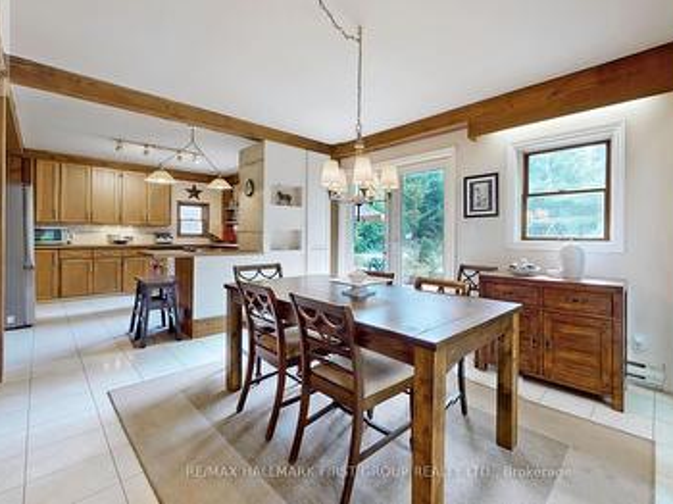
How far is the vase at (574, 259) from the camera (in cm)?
268.6
